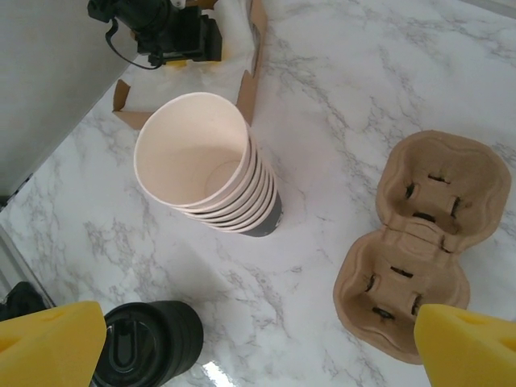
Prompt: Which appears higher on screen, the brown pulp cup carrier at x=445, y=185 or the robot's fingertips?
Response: The brown pulp cup carrier at x=445, y=185.

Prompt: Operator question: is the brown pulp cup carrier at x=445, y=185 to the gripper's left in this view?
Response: Nope.

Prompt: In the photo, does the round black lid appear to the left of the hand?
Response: Yep.

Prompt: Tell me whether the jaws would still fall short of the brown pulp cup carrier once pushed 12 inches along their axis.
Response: Nope.

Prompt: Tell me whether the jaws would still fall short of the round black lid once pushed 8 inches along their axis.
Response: Nope.

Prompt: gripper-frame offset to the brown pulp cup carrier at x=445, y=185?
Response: Right by 7.7 inches, down by 2.2 inches, forward by 9.5 inches.

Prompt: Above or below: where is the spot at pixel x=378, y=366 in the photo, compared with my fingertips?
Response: Below.

